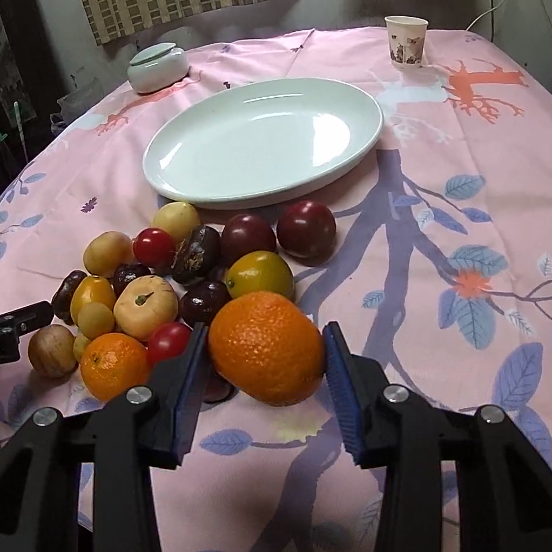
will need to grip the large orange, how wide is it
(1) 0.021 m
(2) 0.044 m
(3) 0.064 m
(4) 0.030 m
2

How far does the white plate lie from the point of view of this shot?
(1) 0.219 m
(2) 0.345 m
2

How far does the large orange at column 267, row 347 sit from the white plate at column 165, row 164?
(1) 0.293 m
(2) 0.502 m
1

